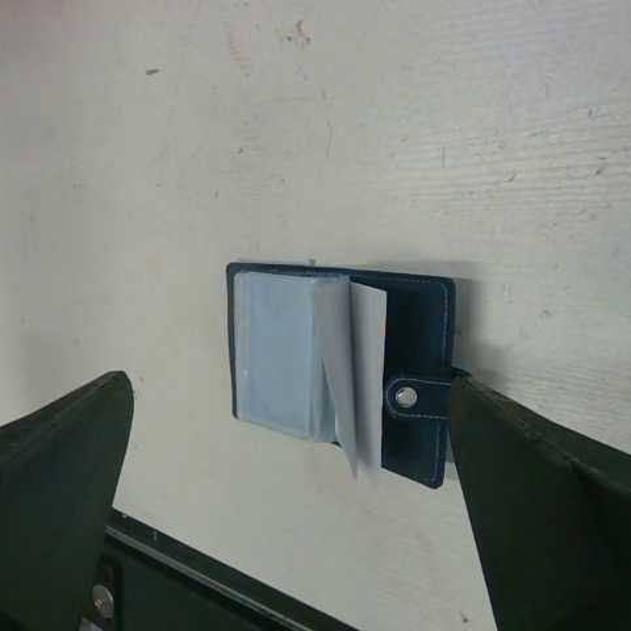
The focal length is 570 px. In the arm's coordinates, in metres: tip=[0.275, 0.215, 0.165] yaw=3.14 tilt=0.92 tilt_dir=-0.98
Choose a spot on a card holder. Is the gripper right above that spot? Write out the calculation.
Card holder: at (421, 373)
Spot straight below the gripper: (487, 312)
Offset right in the picture: about -0.024 m
Offset up in the picture: about -0.030 m
Picture right, in the arm's axes = (cos(yaw), sin(yaw)) = (cos(3.14), sin(3.14)) = (-1.000, 0.002)
Picture up, in the arm's axes = (-sin(yaw), cos(yaw)) = (-0.002, -1.000)
Move = offset right * picture right + offset up * picture up = -0.024 * (-1.000, 0.002) + (-0.030) * (-0.002, -1.000) = (0.024, 0.030) m
New position = tip + move = (0.275, 0.215) + (0.024, 0.030) = (0.299, 0.245) m
Distance to move = sqrt(0.024^2 + 0.030^2) = 0.038 m
Lined up (within 0.02 m)? 0.038 >= 0.02, so no
